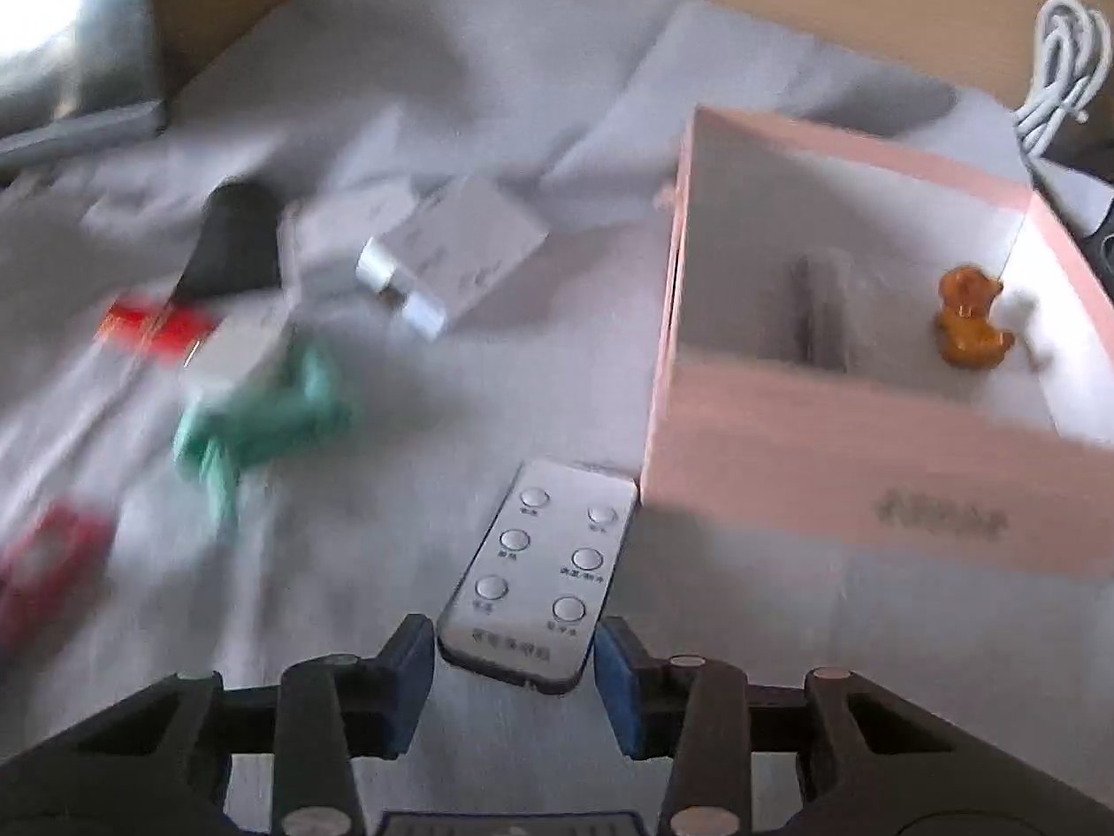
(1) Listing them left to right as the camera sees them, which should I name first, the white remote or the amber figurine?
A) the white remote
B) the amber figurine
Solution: A
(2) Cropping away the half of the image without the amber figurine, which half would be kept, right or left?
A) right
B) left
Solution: A
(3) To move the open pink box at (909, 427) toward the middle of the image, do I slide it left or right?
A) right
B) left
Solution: B
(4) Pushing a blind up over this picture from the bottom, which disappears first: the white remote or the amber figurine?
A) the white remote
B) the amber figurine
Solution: A
